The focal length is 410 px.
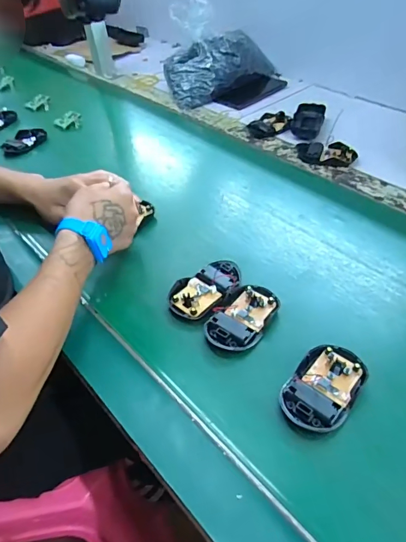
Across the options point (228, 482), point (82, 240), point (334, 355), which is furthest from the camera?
point (82, 240)

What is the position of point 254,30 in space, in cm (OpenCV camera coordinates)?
(16.1, -75.2, 129.0)

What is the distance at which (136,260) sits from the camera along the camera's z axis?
0.550 meters

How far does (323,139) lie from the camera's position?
0.702 metres

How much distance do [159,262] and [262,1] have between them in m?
1.054

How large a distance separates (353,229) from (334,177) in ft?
0.441

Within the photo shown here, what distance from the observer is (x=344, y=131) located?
0.853m

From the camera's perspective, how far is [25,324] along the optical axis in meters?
0.366

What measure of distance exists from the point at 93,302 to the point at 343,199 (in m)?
0.384

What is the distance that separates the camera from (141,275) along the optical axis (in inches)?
20.78

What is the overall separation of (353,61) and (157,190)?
0.807m

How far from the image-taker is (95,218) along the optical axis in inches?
19.03

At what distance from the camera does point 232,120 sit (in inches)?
32.08

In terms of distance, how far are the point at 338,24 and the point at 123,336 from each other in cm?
109.3

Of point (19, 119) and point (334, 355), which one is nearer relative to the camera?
point (334, 355)

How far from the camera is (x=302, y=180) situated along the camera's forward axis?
2.157 ft

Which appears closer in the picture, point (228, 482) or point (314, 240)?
point (228, 482)

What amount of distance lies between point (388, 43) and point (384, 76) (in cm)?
7.5

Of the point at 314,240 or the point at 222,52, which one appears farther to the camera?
the point at 222,52

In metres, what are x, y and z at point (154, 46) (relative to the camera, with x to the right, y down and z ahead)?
(-0.142, -0.659, 1.214)

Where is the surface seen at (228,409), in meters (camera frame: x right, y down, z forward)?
(0.026, 0.142, 0.423)

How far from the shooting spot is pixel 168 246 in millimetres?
569

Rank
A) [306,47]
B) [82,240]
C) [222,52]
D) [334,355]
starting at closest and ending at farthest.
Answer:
1. [334,355]
2. [82,240]
3. [222,52]
4. [306,47]
